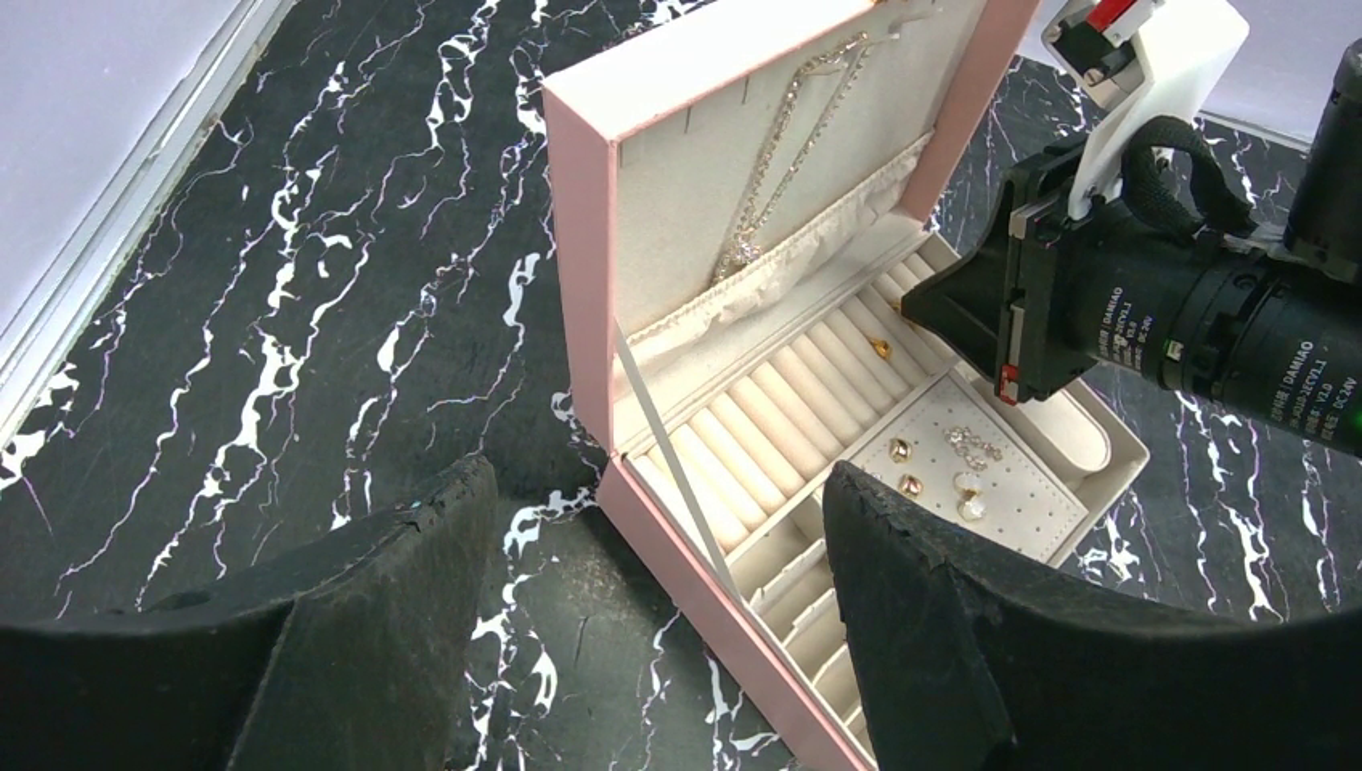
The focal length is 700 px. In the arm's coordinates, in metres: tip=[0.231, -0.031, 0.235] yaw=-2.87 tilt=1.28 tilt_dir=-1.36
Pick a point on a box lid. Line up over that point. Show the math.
Box lid: at (664, 108)
Going straight down, the gripper lands at: (577, 596)
Gap right in the picture ~ -0.002 m
Gap up in the picture ~ 0.088 m
Picture right, in the arm's axes = (cos(yaw), sin(yaw)) = (cos(-2.87), sin(-2.87)) = (-0.963, -0.268)
Picture up, in the arm's axes = (-sin(yaw), cos(yaw)) = (0.268, -0.963)
Move = gap right * picture right + gap up * picture up = -0.002 * (-0.963, -0.268) + 0.088 * (0.268, -0.963) = (0.026, -0.084) m
New position = tip + move = (0.231, -0.031) + (0.026, -0.084) = (0.257, -0.115) m
Distance to move = sqrt(0.026**2 + (-0.084)**2) = 0.088 m
Lined up before moving (within 0.02 m)? 0.088 >= 0.02, so no
